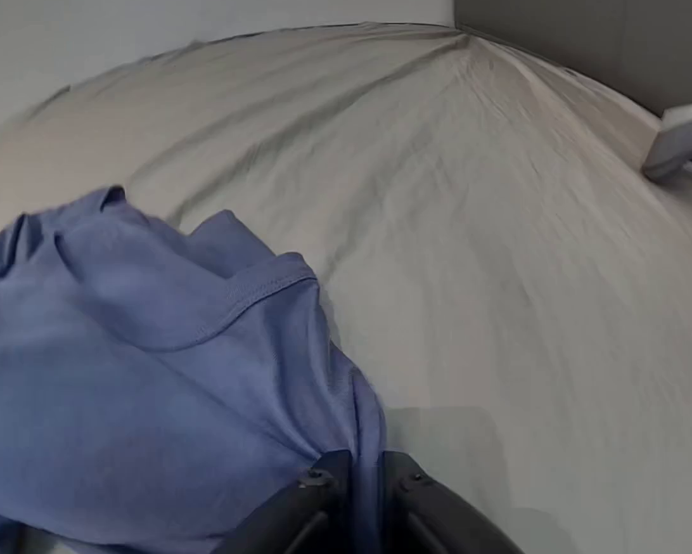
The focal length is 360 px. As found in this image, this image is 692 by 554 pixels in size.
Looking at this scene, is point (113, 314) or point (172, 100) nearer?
point (113, 314)

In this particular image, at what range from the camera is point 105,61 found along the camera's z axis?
2.814ft

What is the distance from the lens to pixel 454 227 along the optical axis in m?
0.18

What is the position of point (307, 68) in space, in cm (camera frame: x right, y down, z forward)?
(-5.0, -26.1, 40.2)

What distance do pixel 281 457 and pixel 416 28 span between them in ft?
2.63

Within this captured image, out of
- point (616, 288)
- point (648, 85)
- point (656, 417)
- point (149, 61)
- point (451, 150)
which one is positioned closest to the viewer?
point (656, 417)

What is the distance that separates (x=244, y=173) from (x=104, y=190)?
0.362ft

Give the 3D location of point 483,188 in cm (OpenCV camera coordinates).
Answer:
(8.3, -5.5, 20.5)

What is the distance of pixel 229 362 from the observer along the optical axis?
0.13 metres

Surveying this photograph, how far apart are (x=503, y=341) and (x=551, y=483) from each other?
0.192 feet

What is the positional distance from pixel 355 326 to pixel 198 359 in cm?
6.5

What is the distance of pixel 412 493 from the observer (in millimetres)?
74

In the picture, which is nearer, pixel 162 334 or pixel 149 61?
pixel 162 334

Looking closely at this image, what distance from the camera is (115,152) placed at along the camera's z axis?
288 mm

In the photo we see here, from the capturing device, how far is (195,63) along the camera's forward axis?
1.704 ft

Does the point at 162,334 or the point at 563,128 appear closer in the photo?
the point at 162,334

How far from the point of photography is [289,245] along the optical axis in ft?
0.58

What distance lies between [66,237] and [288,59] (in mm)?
394

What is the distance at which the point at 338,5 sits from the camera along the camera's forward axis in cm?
88.5

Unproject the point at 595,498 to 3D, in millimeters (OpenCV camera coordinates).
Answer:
(84, 74, 85)

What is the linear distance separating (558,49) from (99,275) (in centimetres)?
73.7

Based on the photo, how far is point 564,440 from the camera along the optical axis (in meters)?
0.10

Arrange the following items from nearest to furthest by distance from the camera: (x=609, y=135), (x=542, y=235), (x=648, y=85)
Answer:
(x=542, y=235)
(x=609, y=135)
(x=648, y=85)
